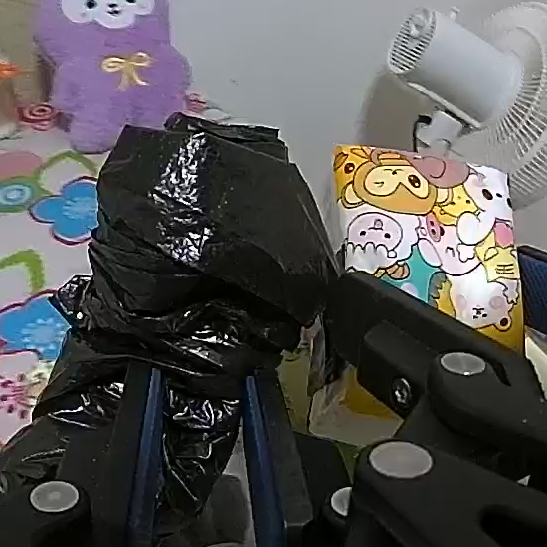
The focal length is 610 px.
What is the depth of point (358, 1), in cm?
76.4
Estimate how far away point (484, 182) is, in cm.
14.6
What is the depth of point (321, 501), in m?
0.075
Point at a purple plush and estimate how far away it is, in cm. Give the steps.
Location: (120, 74)
Edges: (50, 60), (168, 22)
Size in the image = sqrt((168 - 50)^2 + (60 - 22)^2) = 124 px
Actual size ≈ 12.1 cm
Depth = focal length * actual size / size in the image = 610 * 12.1 / 124 = 59.5 cm
